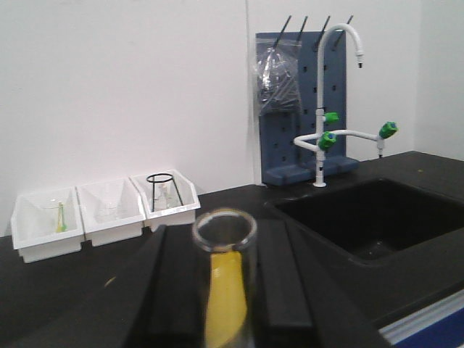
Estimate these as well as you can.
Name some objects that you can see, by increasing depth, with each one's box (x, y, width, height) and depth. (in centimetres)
yellow green plastic stick: [205, 251, 42, 97]; 9.3 cm
white plastic bin: [11, 187, 73, 76]; 102.5 cm
white plastic bin: [130, 169, 70, 62]; 102.7 cm
white lab faucet: [294, 23, 103, 164]; 107.4 cm
white plastic bin: [77, 178, 69, 68]; 112.1 cm
black metal ring stand: [146, 173, 37, 39]; 114.3 cm
clear plastic bag: [257, 39, 44, 76]; 123.9 cm
black sink: [273, 179, 191, 81]; 137.0 cm
blue drying rack: [256, 32, 102, 154]; 137.7 cm

